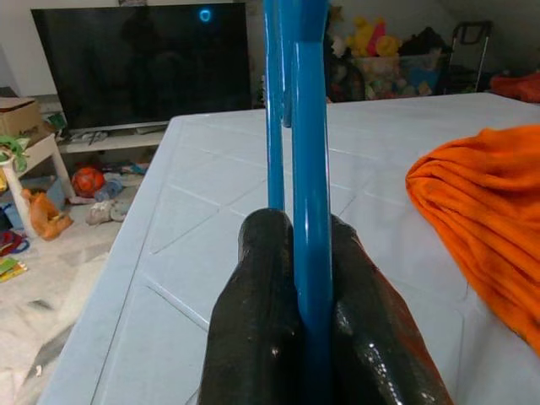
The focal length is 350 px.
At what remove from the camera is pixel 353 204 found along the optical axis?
0.33 meters

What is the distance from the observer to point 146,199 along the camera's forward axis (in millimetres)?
358

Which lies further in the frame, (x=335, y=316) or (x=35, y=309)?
(x=35, y=309)

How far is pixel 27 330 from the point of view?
1.15 metres

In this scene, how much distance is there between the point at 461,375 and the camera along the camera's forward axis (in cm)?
16.9

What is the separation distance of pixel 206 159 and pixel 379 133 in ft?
0.88

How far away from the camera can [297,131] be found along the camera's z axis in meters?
0.07

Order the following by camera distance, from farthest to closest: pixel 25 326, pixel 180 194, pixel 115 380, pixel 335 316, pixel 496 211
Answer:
pixel 25 326, pixel 180 194, pixel 496 211, pixel 115 380, pixel 335 316

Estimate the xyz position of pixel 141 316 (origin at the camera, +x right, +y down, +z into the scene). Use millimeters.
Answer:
(-80, 70, 208)

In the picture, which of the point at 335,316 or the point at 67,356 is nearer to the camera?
the point at 335,316

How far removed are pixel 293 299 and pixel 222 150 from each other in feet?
1.48

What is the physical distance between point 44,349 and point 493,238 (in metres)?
1.28

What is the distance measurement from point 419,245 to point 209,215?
182mm

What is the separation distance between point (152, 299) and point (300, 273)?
0.608 ft

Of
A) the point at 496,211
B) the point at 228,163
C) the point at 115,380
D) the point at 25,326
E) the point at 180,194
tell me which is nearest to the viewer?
the point at 115,380

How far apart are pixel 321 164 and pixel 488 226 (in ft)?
0.72

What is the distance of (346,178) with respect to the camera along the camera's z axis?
389 mm

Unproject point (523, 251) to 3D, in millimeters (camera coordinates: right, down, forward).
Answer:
(150, 31, 210)

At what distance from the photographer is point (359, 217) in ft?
1.02

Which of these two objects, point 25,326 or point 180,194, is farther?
point 25,326

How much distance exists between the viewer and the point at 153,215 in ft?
1.07

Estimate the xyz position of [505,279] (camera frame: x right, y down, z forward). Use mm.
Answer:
(140, 48, 211)

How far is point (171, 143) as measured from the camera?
0.54 m
